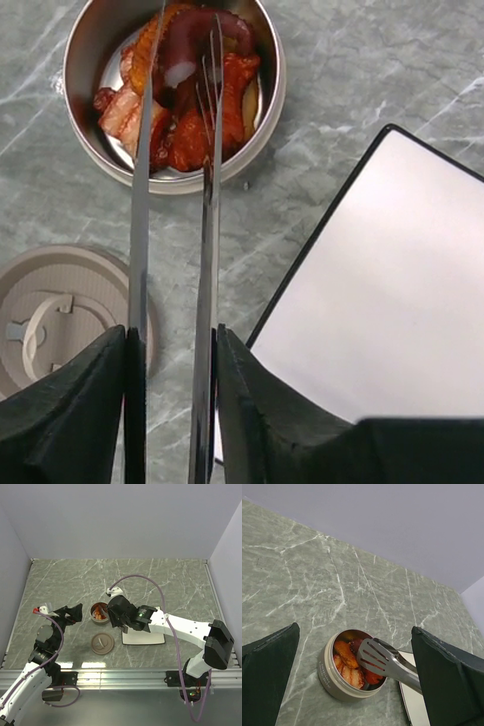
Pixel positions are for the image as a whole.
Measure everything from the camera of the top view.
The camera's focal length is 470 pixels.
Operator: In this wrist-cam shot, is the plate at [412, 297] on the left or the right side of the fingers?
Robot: Right
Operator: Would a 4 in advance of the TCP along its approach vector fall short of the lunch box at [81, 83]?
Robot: Yes
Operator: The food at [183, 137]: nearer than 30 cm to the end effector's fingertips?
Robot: Yes
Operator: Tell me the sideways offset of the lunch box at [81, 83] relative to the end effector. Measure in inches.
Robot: Left by 2 in
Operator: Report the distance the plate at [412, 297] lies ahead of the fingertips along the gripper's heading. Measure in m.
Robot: 0.08 m
